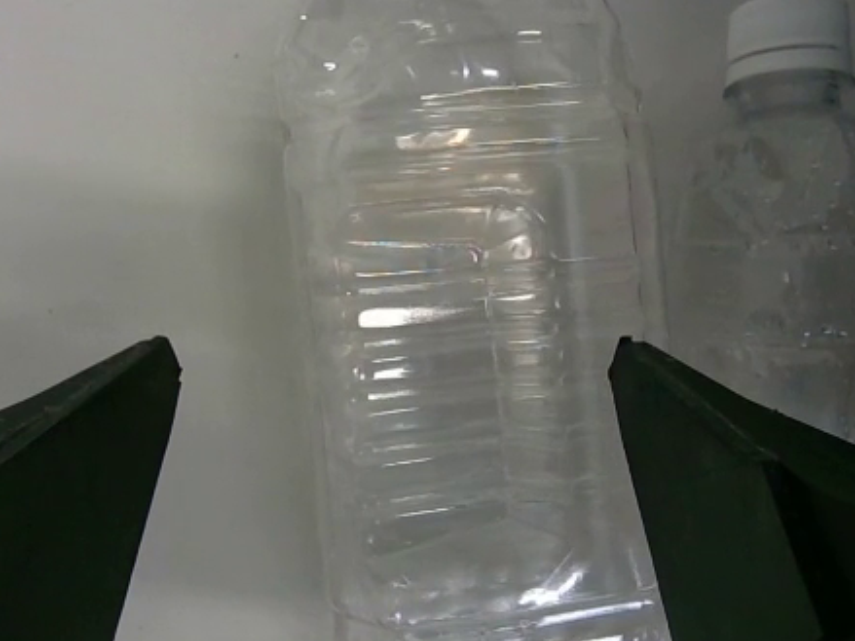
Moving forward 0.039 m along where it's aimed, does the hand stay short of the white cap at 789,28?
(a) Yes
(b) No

a

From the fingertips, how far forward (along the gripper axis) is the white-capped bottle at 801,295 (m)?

0.025 m

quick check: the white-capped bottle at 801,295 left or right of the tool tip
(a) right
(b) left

a

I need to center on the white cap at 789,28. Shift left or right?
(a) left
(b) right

b

